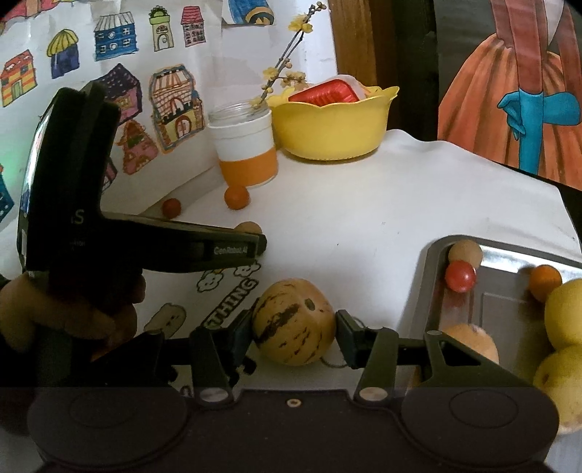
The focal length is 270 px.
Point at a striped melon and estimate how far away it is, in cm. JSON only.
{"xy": [293, 321], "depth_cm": 11.7}
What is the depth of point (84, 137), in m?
0.075
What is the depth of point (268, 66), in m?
0.387
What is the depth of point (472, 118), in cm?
51.8
